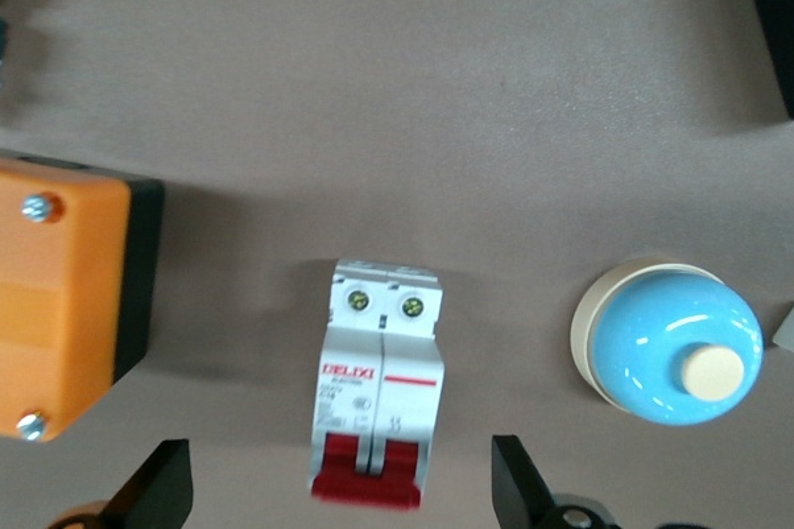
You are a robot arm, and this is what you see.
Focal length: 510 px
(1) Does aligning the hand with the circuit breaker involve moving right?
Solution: yes
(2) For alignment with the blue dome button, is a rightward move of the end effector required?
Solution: yes
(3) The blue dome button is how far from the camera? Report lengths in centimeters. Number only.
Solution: 17.3
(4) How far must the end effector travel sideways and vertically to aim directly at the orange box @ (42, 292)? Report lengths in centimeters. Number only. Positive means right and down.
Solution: [-8.1, -5.3]
